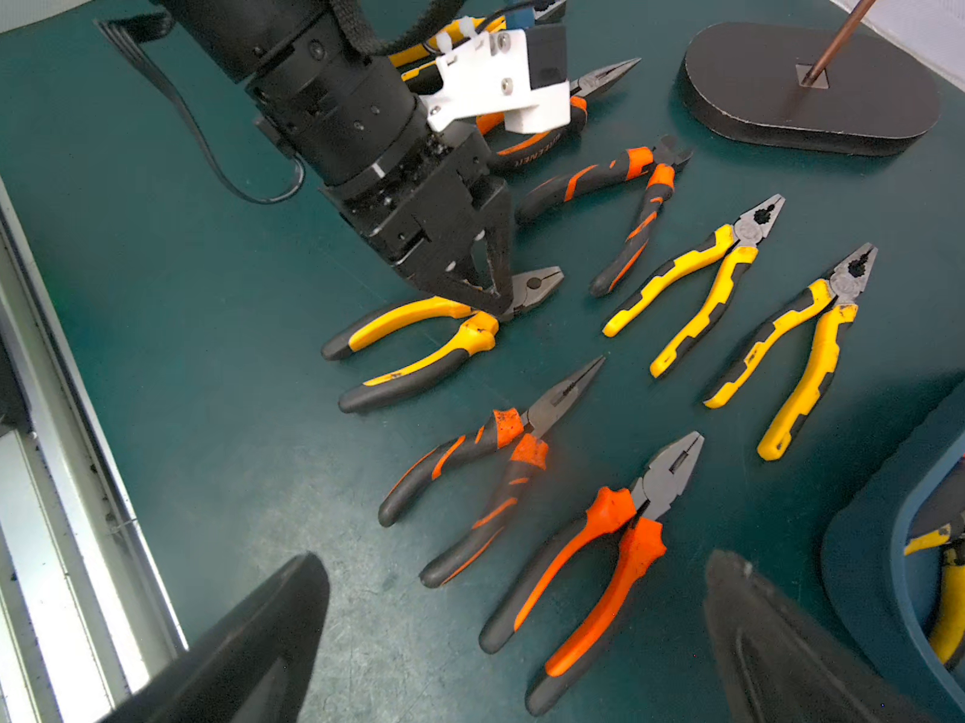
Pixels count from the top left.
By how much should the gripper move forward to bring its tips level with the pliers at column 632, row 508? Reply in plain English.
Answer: The forward offset of the pliers at column 632, row 508 from the gripper's fingertips along the approach axis is 11.1 centimeters.
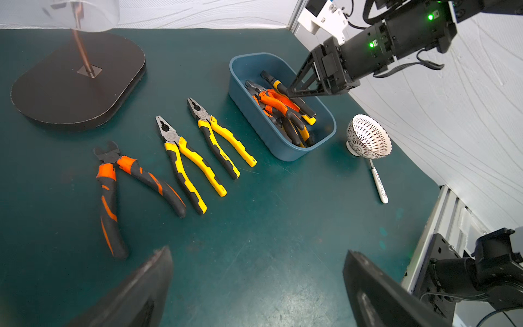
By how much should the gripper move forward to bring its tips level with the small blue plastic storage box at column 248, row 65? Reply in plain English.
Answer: The forward offset of the small blue plastic storage box at column 248, row 65 from the gripper's fingertips along the approach axis is 40.1 centimeters.
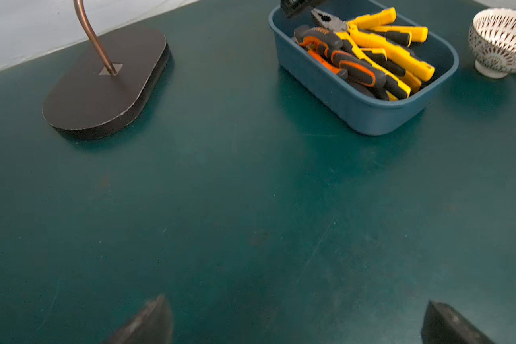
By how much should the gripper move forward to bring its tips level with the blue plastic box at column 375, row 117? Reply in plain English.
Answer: The forward offset of the blue plastic box at column 375, row 117 from the gripper's fingertips along the approach axis is 23.8 centimeters.
